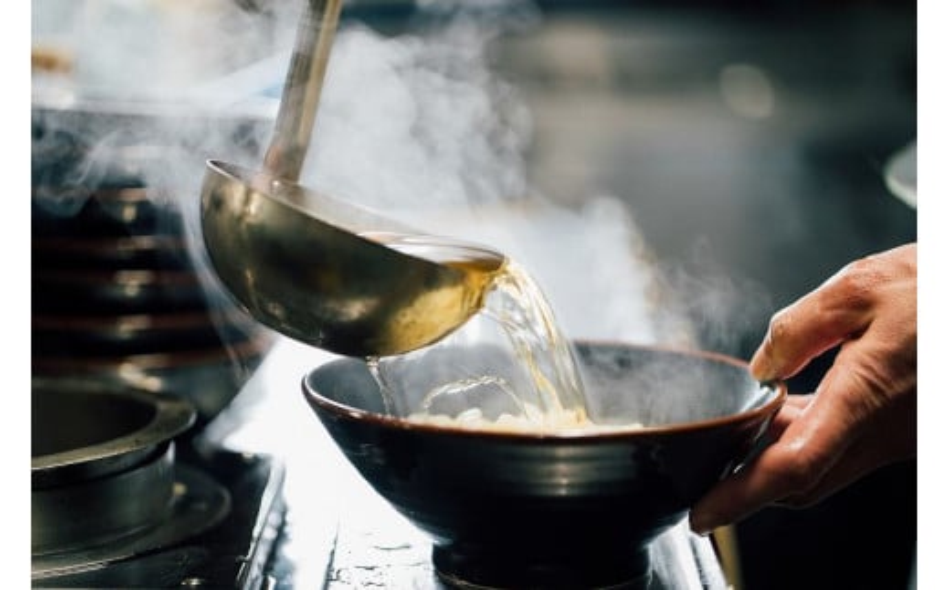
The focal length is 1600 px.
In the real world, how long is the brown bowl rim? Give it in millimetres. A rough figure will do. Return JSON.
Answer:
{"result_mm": 184}
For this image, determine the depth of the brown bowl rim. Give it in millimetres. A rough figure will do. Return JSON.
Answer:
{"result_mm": 591}
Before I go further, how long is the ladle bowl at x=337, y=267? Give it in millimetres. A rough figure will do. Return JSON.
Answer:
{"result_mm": 117}
